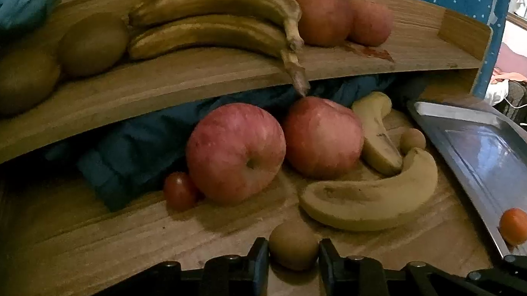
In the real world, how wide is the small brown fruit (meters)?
0.026 m
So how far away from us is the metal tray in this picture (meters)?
0.290 m
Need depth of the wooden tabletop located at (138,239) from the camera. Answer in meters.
0.163 m
